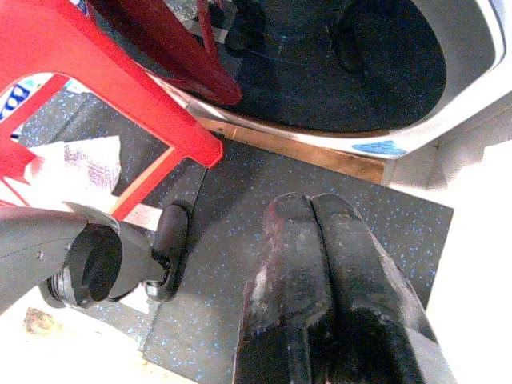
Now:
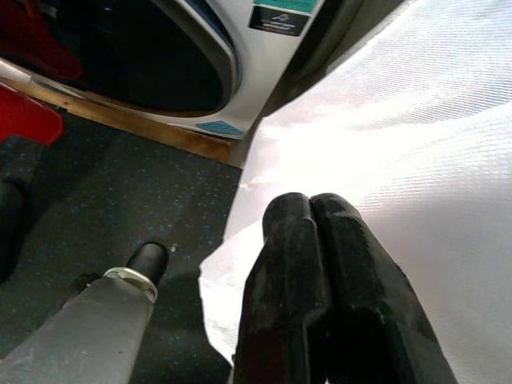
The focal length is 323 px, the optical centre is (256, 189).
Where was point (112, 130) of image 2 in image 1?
[266, 153]
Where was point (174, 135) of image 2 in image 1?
[323, 157]
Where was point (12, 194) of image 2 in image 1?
[180, 215]
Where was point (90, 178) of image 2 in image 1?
[246, 201]
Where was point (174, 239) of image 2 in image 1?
hidden
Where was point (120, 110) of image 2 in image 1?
[271, 133]
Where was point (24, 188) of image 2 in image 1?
[189, 210]
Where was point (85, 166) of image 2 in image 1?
[241, 190]
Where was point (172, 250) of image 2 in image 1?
hidden
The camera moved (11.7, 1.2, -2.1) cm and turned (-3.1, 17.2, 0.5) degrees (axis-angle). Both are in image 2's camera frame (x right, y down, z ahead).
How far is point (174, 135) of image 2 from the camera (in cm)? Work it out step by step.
Same point in image 1: (323, 157)
Lens distortion: small
Corrected for the turn = (323, 157) rotated by (3.1, -17.2, -0.5) degrees = (225, 140)
Parallax in x = 225 − 174 = 51 px
Pixels from centre = 225 − 256 = -31 px
Depth = (focal length × move right − pixels from centre × move ahead) / parallax = (323 × 11.7 − (-31) × (-2.1)) / 51 = (3779.1 − 65.1) / 51 = 3714 / 51 = 72.8 cm
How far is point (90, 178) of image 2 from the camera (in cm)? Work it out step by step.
Same point in image 1: (246, 201)
Lens distortion: small
Corrected for the turn = (246, 201) rotated by (3.1, -17.2, -0.5) degrees = (145, 184)
Parallax in x = 145 − 90 = 55 px
Pixels from centre = 145 − 256 = -111 px
Depth = (focal length × move right − pixels from centre × move ahead) / parallax = (323 × 11.7 − (-111) × (-2.1)) / 55 = (3779.1 − 233.1) / 55 = 3546 / 55 = 64.5 cm
